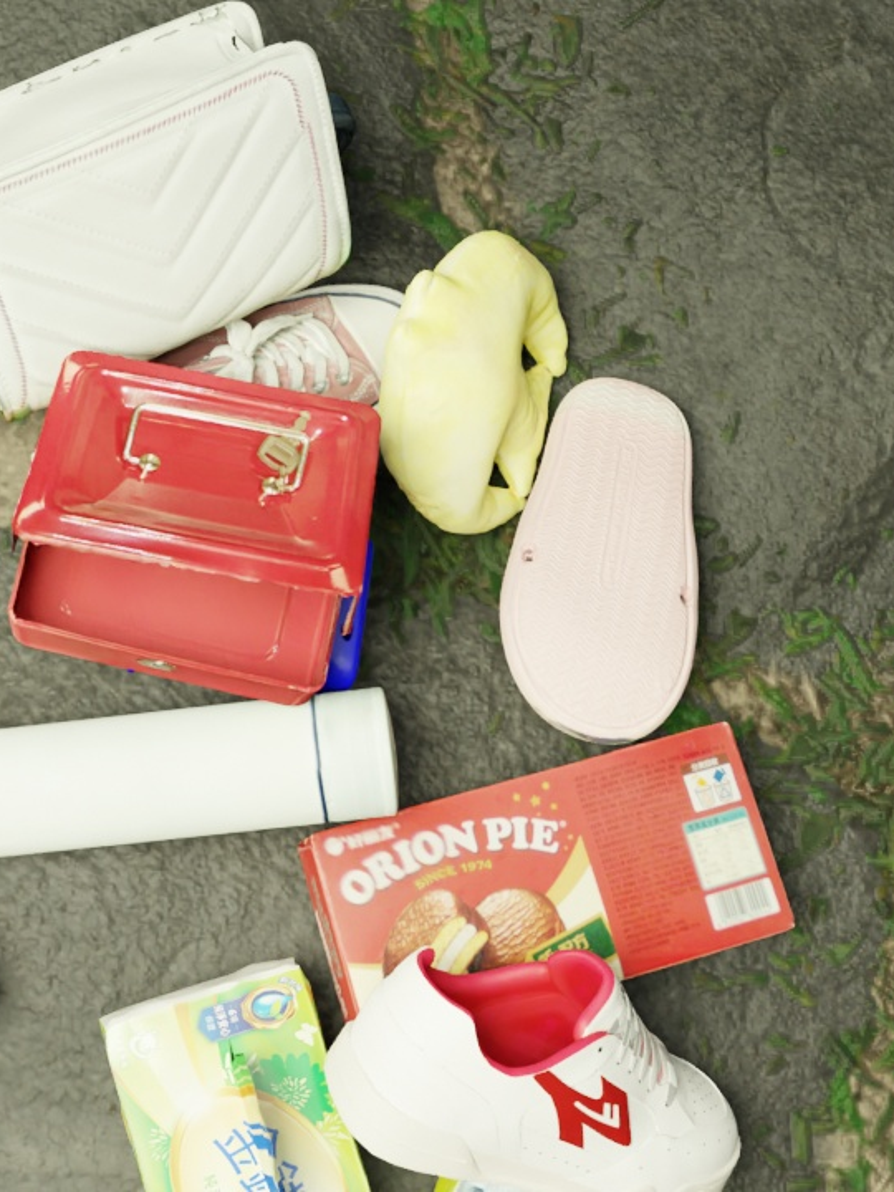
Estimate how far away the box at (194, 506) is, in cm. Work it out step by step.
Opposite edges: (17, 501), (368, 570)
True size across the view ~ 16.9 cm
Apparent size = sqrt((368 - 17)**2 + (570 - 501)**2) = 358 px
Focal length ~ 1520 px
Depth = focal length * true size / apparent size = 1520 * 16.9 / 358 = 71.8 cm
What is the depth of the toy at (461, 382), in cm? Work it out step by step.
Opposite edges: (510, 235), (428, 521)
True size across the view ~ 16.2 cm
Apparent size = sqrt((510 - 428)**2 + (521 - 235)**2) = 298 px
Depth = focal length * true size / apparent size = 1520 * 16.2 / 298 = 82.6 cm
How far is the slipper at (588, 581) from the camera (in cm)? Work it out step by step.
Opposite edges: (599, 376), (599, 742)
True size across the view ~ 20.3 cm
Apparent size = 742 - 376 = 366 px
Depth = focal length * true size / apparent size = 1520 * 20.3 / 366 = 84.3 cm
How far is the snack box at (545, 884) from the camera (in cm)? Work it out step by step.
Opposite edges: (323, 946), (764, 824)
True size across the view ~ 24.0 cm
Apparent size = sqrt((764 - 323)**2 + (946 - 824)**2) = 458 px
Depth = focal length * true size / apparent size = 1520 * 24.0 / 458 = 79.7 cm
